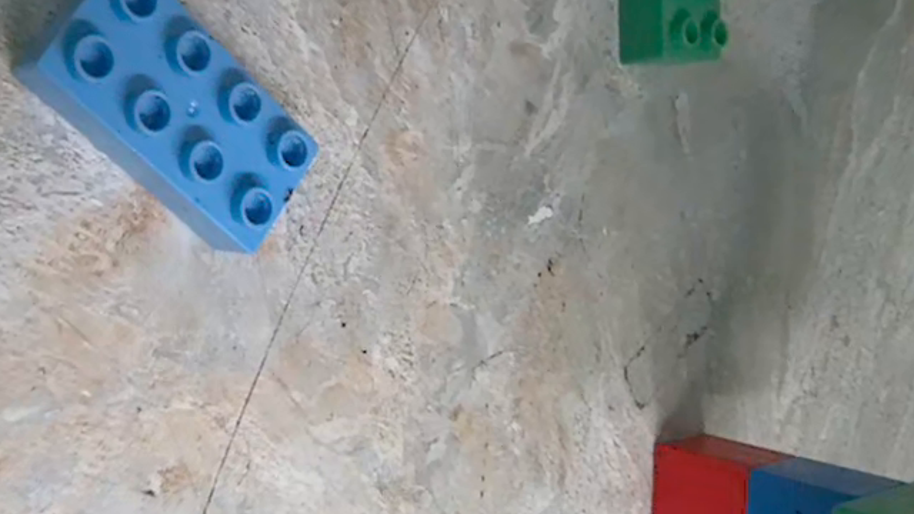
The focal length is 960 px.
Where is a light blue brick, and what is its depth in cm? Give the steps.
Location: (127, 70)
Endpoints: (68, 12), (286, 201)
Size in pixels = √((286 - 68)² + (201 - 12)²) = 289 px
Real size ≈ 6.3 cm
Distance from the camera = focal length · real size / size in pixels = 960 · 6.3 / 289 = 20.9 cm
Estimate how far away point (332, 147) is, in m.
0.26
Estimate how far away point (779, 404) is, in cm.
40.5
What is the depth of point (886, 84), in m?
0.45
